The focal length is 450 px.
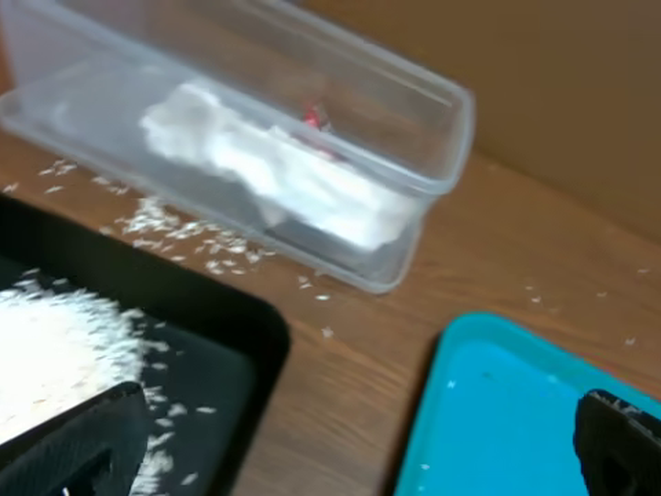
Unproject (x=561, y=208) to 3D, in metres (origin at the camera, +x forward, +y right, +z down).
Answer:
(0.530, 0.285, -0.048)

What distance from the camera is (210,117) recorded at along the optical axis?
0.283m

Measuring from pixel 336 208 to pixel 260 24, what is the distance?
23.1 cm

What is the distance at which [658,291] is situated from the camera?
465 millimetres

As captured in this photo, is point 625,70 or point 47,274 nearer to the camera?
point 47,274

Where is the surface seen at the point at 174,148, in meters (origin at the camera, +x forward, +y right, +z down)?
(0.311, -0.105, -0.067)

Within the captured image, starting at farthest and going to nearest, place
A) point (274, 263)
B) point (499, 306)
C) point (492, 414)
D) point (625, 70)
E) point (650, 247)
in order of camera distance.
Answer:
1. point (650, 247)
2. point (625, 70)
3. point (499, 306)
4. point (274, 263)
5. point (492, 414)

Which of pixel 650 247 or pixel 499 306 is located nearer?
pixel 499 306

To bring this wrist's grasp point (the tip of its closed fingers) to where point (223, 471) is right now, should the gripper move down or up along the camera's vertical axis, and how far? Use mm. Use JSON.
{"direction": "down", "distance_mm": 73}

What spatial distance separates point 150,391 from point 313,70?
1.062 ft

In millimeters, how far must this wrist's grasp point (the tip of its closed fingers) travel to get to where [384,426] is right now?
181

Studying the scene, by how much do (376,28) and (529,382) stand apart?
425mm

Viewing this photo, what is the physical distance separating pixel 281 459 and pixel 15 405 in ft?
0.406

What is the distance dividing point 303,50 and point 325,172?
0.201 metres

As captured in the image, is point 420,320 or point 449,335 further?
point 420,320

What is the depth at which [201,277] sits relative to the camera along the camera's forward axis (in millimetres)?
240

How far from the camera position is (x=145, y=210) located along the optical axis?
1.062ft

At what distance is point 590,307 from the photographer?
0.405 meters

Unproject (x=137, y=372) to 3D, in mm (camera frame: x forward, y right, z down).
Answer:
(237, -99, 64)

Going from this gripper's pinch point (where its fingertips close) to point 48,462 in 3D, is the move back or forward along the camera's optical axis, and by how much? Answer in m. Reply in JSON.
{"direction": "back", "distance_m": 0.026}

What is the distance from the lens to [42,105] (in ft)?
1.077

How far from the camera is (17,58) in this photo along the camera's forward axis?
0.309 meters

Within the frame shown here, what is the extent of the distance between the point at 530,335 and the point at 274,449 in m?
0.204

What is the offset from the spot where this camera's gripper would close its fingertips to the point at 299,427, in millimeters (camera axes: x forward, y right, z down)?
(149, -23, 64)

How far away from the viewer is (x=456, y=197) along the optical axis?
1.545 ft

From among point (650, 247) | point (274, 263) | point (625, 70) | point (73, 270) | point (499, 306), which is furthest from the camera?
point (650, 247)

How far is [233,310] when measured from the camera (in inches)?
9.71
